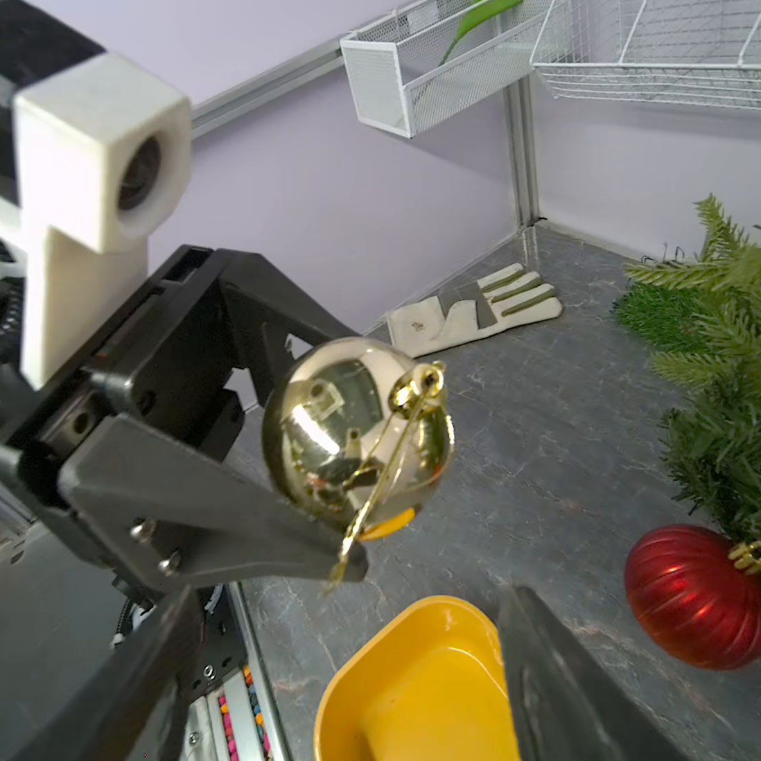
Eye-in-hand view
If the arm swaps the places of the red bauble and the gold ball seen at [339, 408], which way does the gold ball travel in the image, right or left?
right
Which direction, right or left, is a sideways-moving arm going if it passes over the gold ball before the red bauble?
right
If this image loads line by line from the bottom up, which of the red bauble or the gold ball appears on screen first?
the red bauble
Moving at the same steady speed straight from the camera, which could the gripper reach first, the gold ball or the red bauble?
the gold ball
